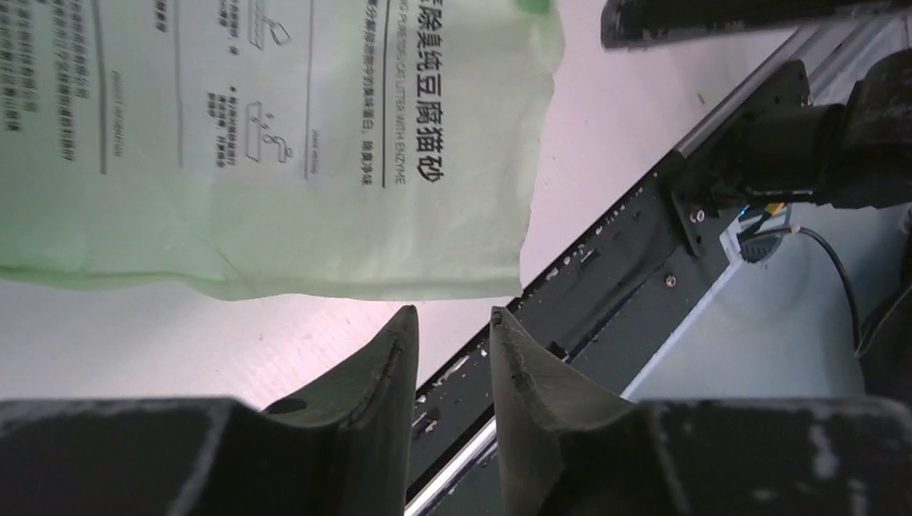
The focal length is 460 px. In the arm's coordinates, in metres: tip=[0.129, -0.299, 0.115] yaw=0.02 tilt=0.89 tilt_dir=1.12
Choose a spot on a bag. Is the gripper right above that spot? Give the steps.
Bag: at (264, 147)
Where the gripper would land: (382, 284)
Error right in the image ≈ -0.043 m
Error up in the image ≈ 0.062 m
Image right, in the arm's axes = (cos(yaw), sin(yaw)) = (cos(0.02), sin(0.02)) = (1.000, 0.020)
Image up, in the arm's axes = (-sin(yaw), cos(yaw)) = (-0.020, 1.000)
Move = error right × image right + error up × image up = -0.043 × (1.000, 0.020) + 0.062 × (-0.020, 1.000) = (-0.044, 0.061) m
New position = tip + move = (0.129, -0.299) + (-0.044, 0.061) = (0.085, -0.238) m
Length of the move = √((-0.044)² + 0.061²) = 0.075 m
Lined up (within 0.02 m)? 0.075 ≥ 0.02, so no
